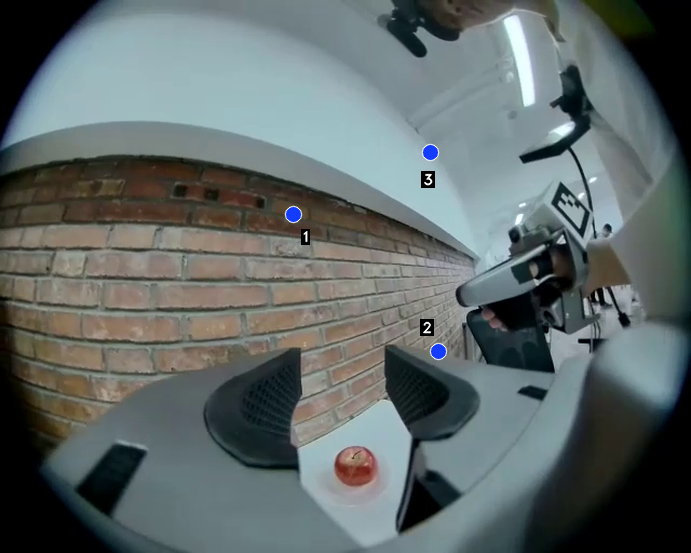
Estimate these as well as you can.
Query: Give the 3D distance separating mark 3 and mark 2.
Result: ~72.8 in
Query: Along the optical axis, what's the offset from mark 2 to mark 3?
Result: ~22.5 in
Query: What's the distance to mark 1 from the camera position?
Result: ~16.1 in
